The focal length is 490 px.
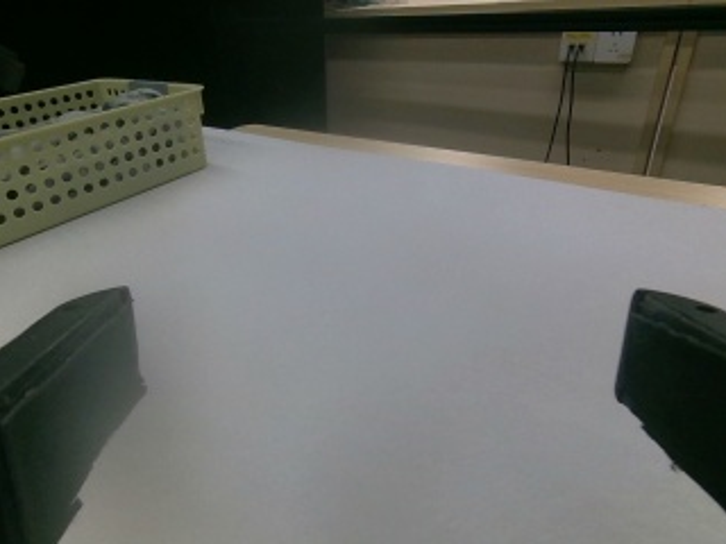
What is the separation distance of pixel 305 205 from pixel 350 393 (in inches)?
8.75

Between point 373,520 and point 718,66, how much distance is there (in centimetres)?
145.9

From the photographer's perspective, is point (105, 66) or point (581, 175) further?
point (105, 66)

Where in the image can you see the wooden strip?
(554, 175)

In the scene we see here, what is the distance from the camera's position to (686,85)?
4.147 ft

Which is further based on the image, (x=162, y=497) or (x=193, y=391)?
(x=193, y=391)

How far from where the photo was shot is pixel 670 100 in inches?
50.71

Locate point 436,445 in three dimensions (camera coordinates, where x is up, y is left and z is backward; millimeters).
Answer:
(-70, -29, -201)

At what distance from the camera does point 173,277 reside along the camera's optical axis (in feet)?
1.062

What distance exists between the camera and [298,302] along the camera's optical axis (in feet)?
0.957

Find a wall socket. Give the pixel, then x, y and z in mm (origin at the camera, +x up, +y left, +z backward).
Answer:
(597, 44), at (578, -592, -1283)

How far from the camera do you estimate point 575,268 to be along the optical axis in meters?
0.309

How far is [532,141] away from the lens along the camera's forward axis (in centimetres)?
147.1

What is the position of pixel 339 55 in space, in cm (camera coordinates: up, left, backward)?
(73.3, 8.2, -166.2)

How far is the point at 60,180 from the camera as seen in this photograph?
15.35 inches

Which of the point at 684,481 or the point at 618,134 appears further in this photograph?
the point at 618,134

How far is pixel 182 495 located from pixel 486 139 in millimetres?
1507

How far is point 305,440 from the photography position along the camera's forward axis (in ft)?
0.672

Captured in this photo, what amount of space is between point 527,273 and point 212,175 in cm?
32.6
